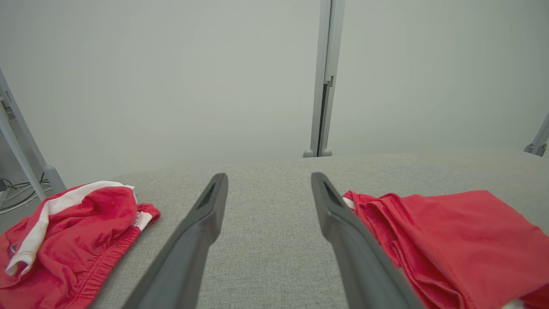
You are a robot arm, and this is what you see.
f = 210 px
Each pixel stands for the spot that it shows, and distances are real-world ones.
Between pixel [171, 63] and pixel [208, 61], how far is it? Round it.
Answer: about 0.11m
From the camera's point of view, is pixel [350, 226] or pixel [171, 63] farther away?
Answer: pixel [171, 63]
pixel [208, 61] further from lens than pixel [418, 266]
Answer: yes
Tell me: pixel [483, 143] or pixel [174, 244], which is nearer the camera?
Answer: pixel [174, 244]
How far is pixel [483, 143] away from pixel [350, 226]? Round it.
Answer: about 1.20m
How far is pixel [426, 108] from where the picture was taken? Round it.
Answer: about 0.79m
